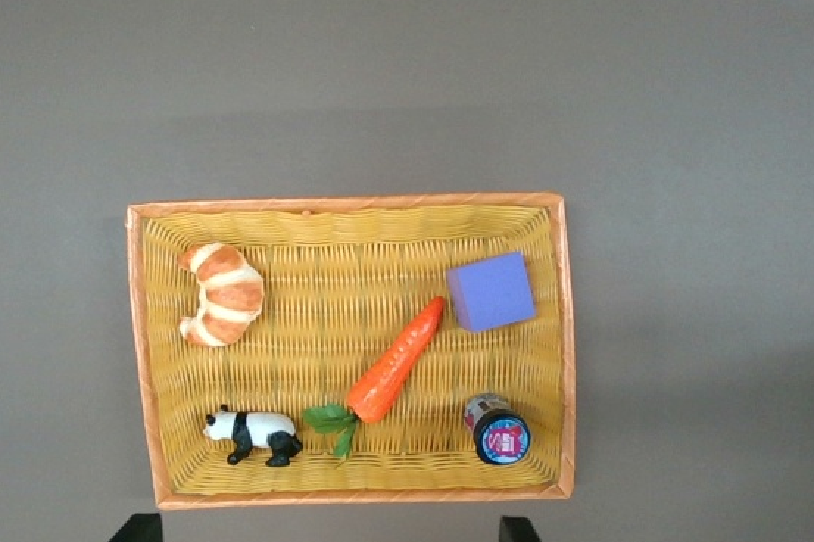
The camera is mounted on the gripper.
Reading the image from left to right, which do you come to first, the croissant or the purple block at (490, 290)?
the croissant
If we keep only the pixel columns to the right of the toy panda's center, is the purple block at (490, 290)'s center kept?
yes
In image coordinates where y increases downward, which object has the bigger y value: the purple block at (490, 290) or the carrot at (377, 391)?
the carrot
Which is safer from a crop that removes the bottom part of the photo, the purple block at (490, 290) or the carrot?
the purple block
To carry the croissant over to the carrot, should the arm head toward the right side of the frame?
yes
